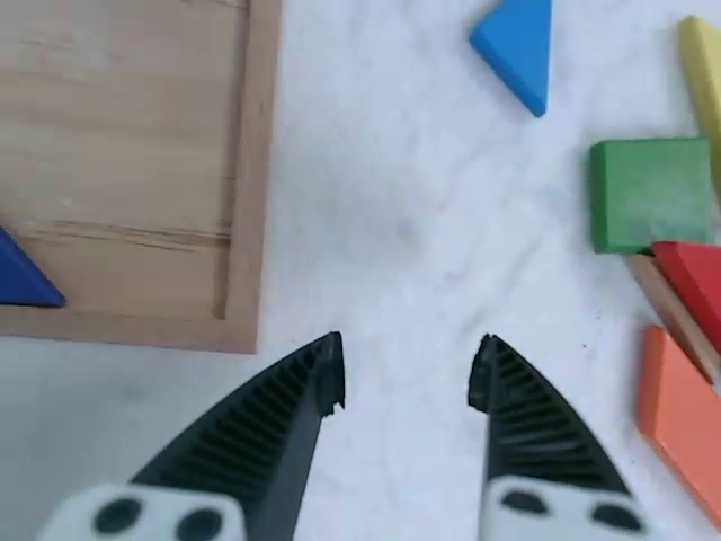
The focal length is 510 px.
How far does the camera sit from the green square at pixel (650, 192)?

15.8 centimetres

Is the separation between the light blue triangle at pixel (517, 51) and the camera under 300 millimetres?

Yes

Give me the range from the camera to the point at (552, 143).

16.5 centimetres

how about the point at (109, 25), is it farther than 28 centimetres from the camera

No

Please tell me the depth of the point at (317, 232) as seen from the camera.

16.1 centimetres

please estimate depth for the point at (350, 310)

16.3 centimetres

